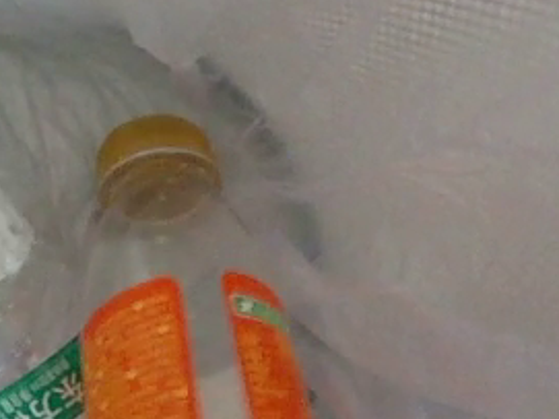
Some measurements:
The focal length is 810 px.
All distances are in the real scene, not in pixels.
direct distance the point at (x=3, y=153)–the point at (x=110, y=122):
0.036 meters
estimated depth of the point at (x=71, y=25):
0.258 meters
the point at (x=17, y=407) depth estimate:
0.233 meters
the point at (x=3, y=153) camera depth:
0.244 meters
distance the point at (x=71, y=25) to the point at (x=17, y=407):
0.119 meters
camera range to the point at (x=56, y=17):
0.255 meters
